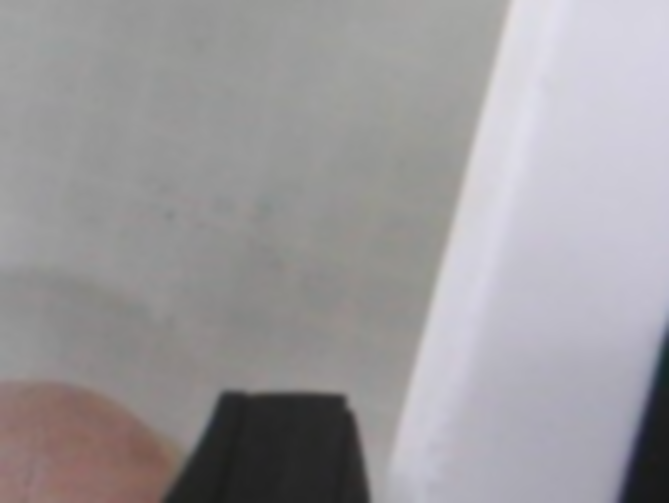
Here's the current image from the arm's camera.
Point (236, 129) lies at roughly 328mm from the camera.
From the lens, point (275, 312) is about 328mm away.
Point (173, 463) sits 306mm from the camera.
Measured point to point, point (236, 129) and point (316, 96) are 24mm apart.
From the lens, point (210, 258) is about 333mm away.
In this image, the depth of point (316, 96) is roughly 321mm.
